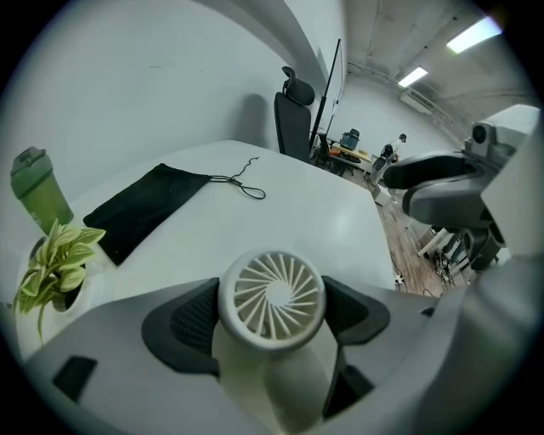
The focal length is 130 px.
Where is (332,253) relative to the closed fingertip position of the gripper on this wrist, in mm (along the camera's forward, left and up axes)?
(43, -72, 5)

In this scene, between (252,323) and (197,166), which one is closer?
(252,323)

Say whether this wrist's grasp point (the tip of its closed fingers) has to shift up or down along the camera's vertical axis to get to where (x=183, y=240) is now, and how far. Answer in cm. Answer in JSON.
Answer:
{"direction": "up", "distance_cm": 2.5}

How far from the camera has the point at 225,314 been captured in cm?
6.7

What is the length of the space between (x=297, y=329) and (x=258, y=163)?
0.353 metres

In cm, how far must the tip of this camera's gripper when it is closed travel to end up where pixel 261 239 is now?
5.3

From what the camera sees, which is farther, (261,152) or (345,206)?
(261,152)

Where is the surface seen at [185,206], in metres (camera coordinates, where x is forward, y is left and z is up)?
(0.169, 0.125, 0.015)

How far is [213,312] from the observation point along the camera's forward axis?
0.257 feet

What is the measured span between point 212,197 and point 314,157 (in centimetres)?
347.6

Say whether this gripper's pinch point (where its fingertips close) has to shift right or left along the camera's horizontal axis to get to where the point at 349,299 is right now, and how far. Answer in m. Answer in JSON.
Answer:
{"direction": "right", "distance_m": 0.040}

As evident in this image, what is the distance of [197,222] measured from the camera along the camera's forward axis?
15.2 centimetres

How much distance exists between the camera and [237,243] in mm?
142

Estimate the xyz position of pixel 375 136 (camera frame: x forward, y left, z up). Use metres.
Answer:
(2.977, -3.280, 2.509)

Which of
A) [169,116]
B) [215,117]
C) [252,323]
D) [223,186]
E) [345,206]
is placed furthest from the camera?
[215,117]

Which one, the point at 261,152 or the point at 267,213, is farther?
the point at 261,152

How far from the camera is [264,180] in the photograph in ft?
0.875

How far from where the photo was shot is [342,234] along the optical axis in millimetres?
182

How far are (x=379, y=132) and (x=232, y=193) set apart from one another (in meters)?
5.060

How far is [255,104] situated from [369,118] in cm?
448.1

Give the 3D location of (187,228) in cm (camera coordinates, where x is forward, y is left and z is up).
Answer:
(14.2, 10.3, -1.5)

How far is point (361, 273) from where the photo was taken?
134 mm

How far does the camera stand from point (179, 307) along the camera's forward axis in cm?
4.9

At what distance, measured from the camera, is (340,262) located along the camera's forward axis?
14.3cm

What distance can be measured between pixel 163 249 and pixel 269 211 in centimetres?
14.6

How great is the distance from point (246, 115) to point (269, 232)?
769 mm

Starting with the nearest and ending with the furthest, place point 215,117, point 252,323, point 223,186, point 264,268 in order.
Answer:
point 252,323 → point 264,268 → point 223,186 → point 215,117
